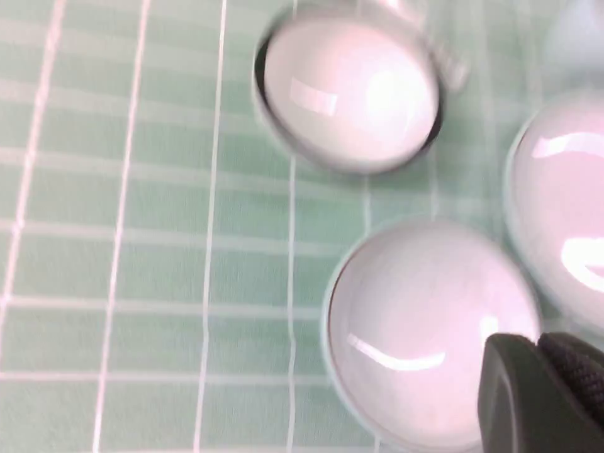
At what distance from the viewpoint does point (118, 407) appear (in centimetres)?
27.1

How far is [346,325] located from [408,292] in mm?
44

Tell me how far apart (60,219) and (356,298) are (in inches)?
6.30

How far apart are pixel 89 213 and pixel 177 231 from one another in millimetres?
44

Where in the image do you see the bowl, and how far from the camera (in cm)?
[428,328], 33.2 cm

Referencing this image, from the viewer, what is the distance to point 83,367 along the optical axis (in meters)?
0.269

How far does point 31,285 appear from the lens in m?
0.269

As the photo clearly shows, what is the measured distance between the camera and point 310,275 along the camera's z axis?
0.314m

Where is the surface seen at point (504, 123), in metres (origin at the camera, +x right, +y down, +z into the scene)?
(0.135, -0.068, 0.378)

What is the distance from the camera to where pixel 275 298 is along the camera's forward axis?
1.000ft

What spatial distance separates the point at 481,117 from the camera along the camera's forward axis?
0.373 meters

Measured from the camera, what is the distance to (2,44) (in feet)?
0.953

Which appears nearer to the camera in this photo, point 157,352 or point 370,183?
point 157,352

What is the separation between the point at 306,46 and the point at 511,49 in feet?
0.541

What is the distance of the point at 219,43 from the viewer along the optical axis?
328 mm

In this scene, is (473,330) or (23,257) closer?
(23,257)

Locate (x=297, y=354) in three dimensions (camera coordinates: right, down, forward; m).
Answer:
(-0.002, 0.068, 0.303)

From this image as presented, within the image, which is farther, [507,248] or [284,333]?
[507,248]
